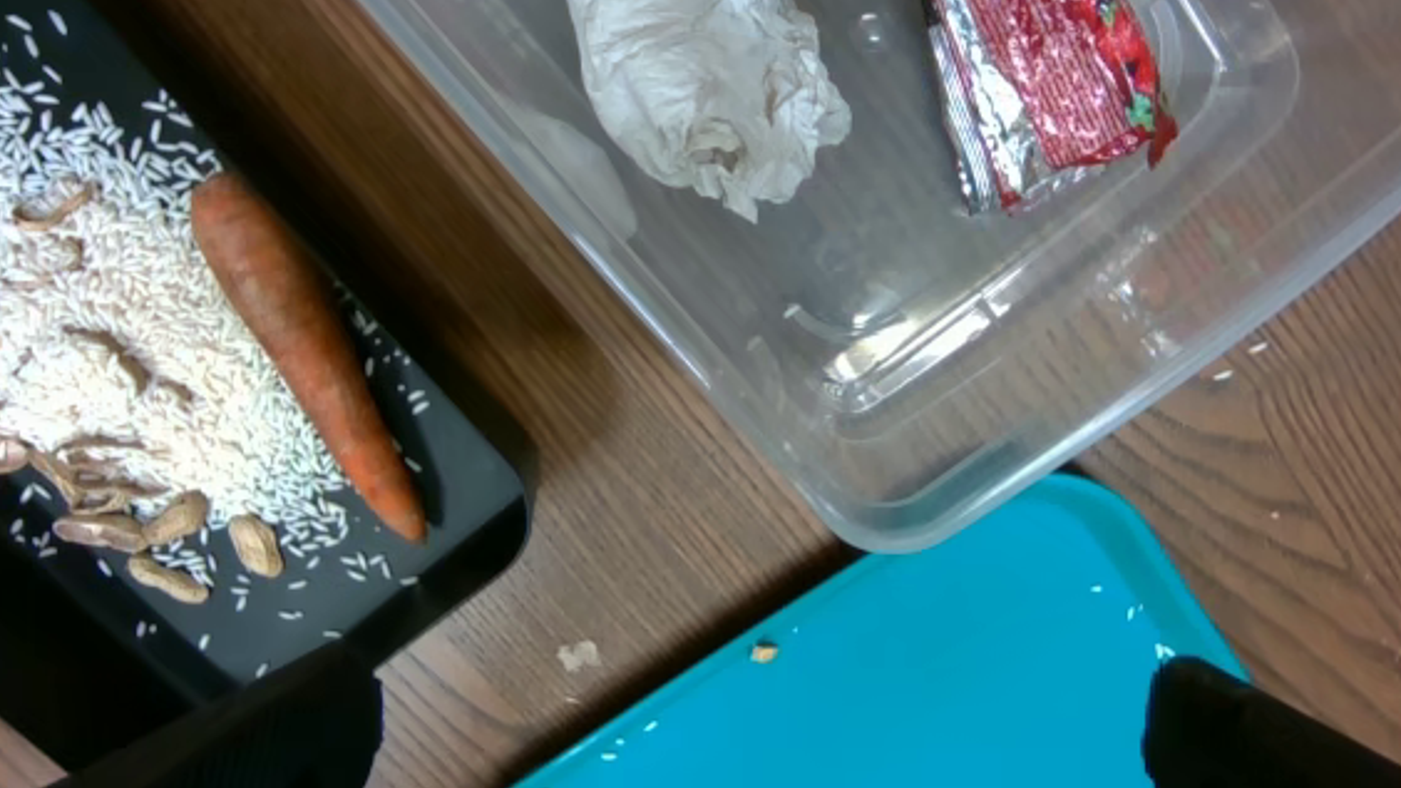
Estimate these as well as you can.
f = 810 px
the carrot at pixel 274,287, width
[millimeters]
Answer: About 21 millimeters, judging by the image.
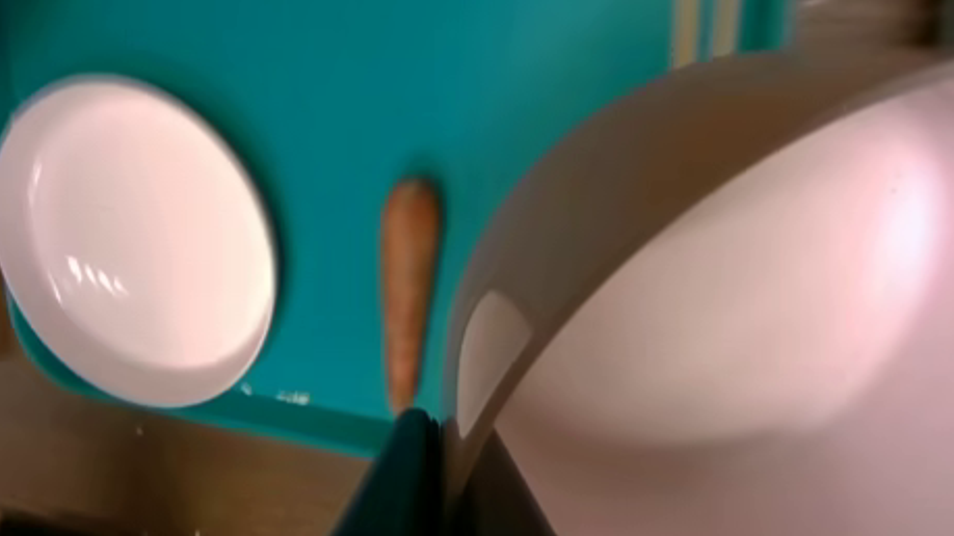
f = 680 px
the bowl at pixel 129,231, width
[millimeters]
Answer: About 185 millimeters, judging by the image.
